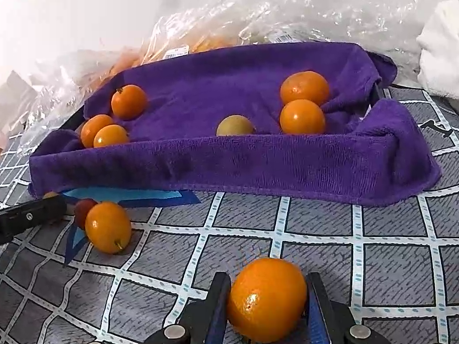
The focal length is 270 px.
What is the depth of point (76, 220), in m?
0.162
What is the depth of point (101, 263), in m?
0.148
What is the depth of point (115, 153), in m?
0.171
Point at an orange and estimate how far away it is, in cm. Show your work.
Location: (267, 300)
Edges: (228, 296), (305, 305)
Span in the image = √((305 − 228)² + (305 − 296)²) = 78 px
True span ≈ 3.0 cm
Depth = focal length × true span / span in the image = 270 × 3.0 / 78 = 10.4 cm
